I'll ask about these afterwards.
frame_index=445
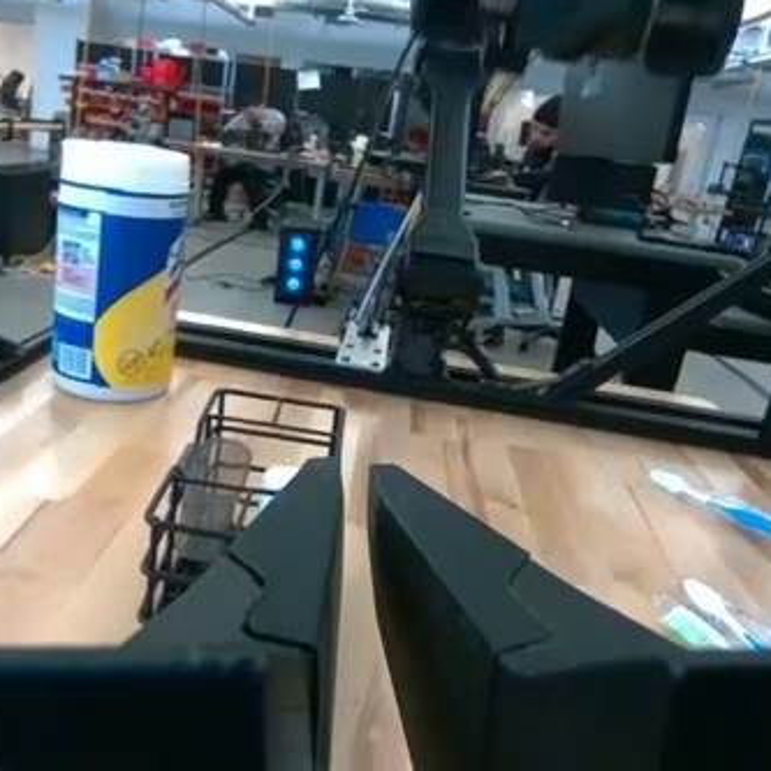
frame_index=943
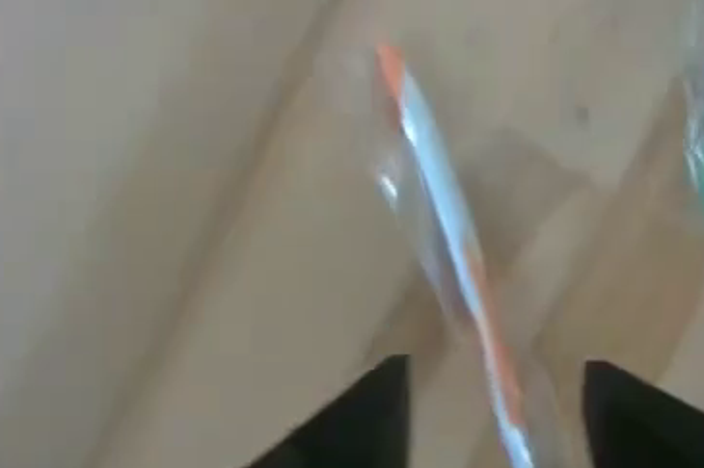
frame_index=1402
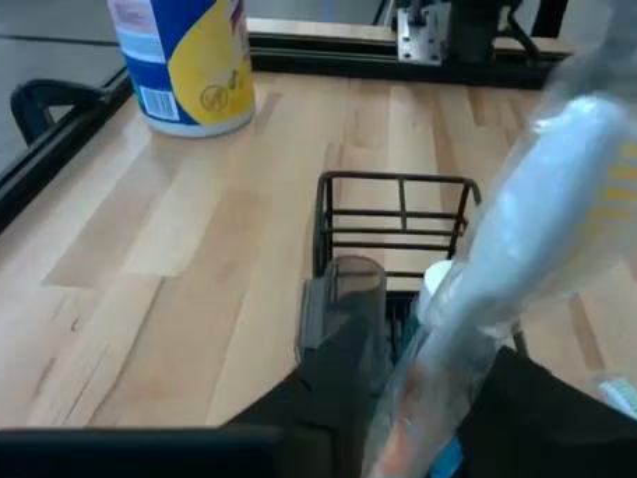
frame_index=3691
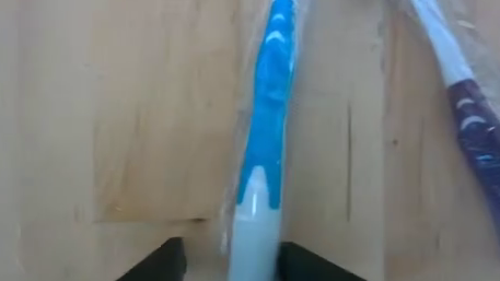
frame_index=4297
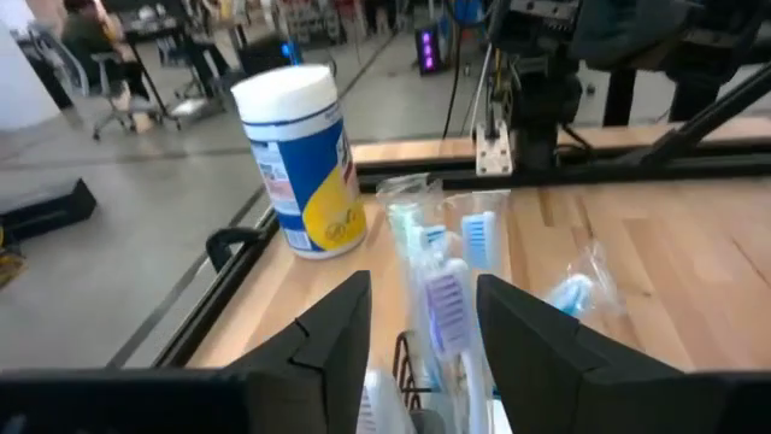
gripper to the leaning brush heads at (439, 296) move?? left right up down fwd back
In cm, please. right by 1.1 cm, down by 2.7 cm, forward by 4.2 cm
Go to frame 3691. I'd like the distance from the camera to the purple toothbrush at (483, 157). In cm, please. 9.2 cm
